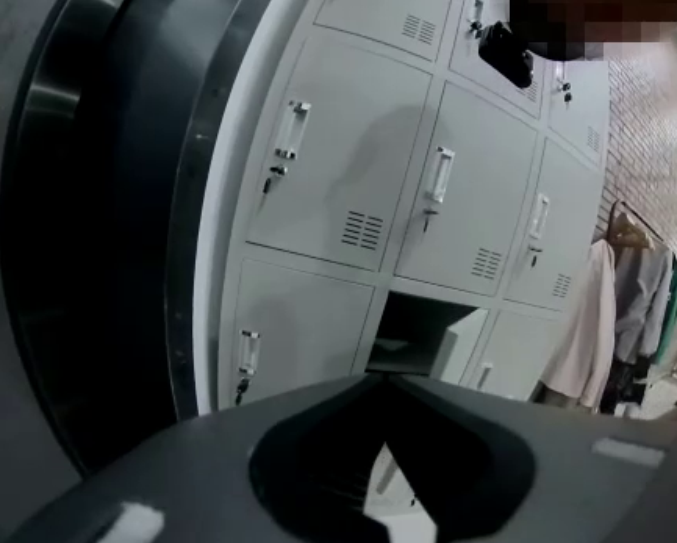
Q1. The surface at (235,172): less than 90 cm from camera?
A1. Yep.

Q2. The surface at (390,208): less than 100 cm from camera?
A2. Yep.

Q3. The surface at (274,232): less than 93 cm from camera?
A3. Yep.

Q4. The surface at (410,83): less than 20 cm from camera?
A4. Nope.

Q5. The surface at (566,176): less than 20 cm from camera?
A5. Nope.

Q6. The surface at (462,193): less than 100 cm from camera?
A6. Yep.

